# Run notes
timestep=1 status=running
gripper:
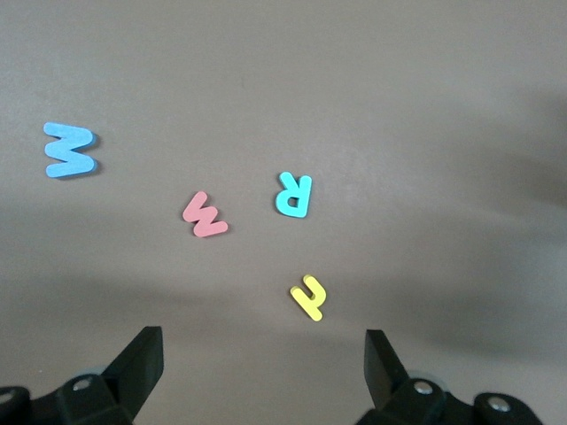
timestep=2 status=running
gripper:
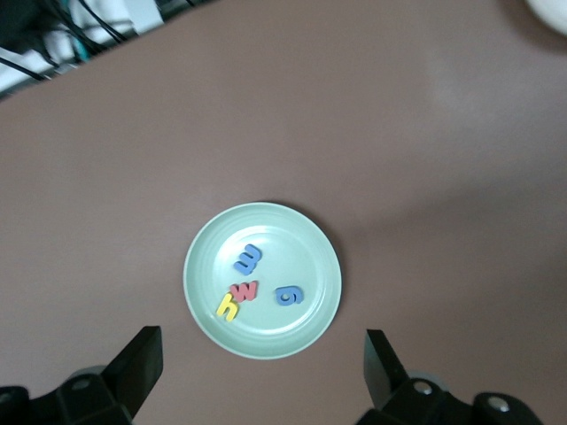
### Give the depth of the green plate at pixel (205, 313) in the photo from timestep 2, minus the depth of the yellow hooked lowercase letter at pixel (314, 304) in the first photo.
16.9 cm

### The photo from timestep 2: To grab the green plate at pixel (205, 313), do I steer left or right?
Left

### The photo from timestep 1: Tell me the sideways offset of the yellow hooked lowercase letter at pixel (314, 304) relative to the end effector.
Right: 3.4 cm

